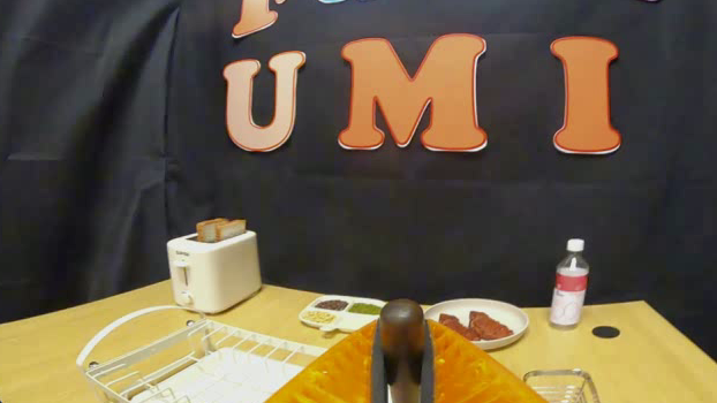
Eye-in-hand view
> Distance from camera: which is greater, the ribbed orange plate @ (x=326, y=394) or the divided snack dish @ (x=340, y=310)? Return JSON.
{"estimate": "divided snack dish"}
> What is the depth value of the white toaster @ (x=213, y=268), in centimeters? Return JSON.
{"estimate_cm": 65.3}
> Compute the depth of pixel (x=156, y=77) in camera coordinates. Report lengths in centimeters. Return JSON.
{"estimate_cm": 102.0}
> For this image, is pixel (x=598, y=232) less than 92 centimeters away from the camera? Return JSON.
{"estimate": true}
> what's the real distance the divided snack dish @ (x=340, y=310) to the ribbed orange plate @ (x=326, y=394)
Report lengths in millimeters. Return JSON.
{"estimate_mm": 637}
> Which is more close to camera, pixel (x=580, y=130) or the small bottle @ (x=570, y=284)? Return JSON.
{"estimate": "small bottle @ (x=570, y=284)"}
